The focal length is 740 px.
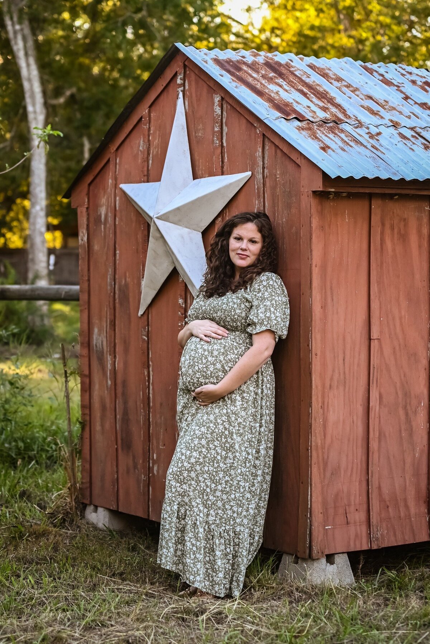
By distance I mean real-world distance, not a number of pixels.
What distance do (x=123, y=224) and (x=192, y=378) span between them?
158 centimetres

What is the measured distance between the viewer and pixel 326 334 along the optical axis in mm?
4090

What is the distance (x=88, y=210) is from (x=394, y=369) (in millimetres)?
2658

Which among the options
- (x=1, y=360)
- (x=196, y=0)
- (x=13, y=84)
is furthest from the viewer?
(x=13, y=84)

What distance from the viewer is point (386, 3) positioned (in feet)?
54.4

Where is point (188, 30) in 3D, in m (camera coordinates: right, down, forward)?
(-0.64, -6.98, 17.72)

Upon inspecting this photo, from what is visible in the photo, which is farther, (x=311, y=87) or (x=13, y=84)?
(x=13, y=84)

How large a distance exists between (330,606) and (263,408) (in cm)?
109

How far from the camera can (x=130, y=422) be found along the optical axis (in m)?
5.27

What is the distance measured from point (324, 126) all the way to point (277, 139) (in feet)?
1.03

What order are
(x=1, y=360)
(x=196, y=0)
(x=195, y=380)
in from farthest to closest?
(x=196, y=0) > (x=1, y=360) > (x=195, y=380)

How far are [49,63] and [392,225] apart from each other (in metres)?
17.9

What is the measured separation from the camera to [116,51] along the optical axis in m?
18.8

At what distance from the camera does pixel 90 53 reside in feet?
66.5

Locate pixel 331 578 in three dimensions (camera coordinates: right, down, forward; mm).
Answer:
(655, 1443, 4148)

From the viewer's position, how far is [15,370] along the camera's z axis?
710 centimetres

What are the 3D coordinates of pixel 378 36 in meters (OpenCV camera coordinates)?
(3.90, -6.82, 17.64)

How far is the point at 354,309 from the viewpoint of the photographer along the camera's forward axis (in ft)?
13.7

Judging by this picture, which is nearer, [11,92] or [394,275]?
[394,275]

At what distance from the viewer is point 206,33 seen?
1764 cm

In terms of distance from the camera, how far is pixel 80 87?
2034cm

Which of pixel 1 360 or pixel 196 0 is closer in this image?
pixel 1 360

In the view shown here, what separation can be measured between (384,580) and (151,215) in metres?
2.67
